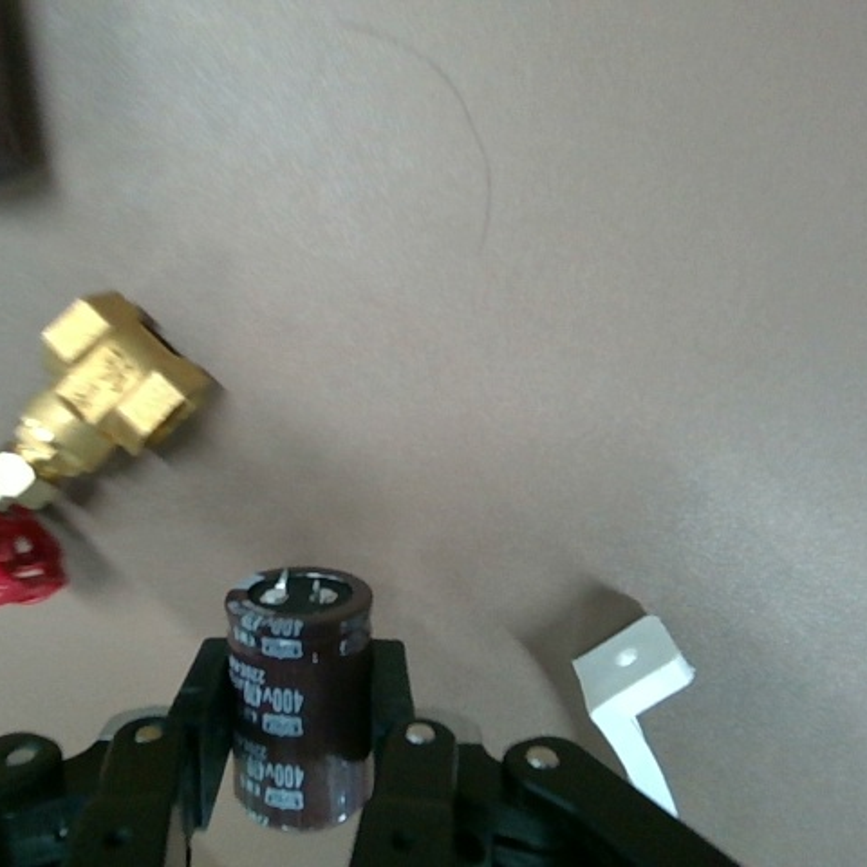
Query: Imagine showing someone this image flipped left-to-right; which object would they see farther right, the brass valve at (107, 401) or the electrolytic capacitor at (297, 692)?
Result: the brass valve
Query: Wedging a spacer between the electrolytic capacitor at (297, 692) and the brass valve at (107, 401), should it be placed just right or left of the electrolytic capacitor at (297, 692) in the image?
Result: left
Query: With a dark bar growing down from the image's top, would the brass valve at (107, 401) stay uncovered longer than the electrolytic capacitor at (297, 692)?
Result: no
